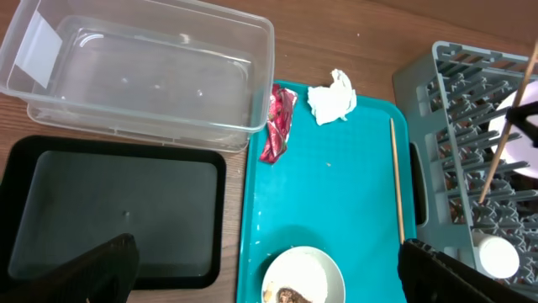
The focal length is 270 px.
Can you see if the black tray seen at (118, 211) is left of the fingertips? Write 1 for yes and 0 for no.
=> 1
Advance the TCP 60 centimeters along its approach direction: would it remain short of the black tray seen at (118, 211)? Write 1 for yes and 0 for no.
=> 0
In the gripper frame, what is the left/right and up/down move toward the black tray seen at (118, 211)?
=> left 21.2 centimeters, down 17.0 centimeters
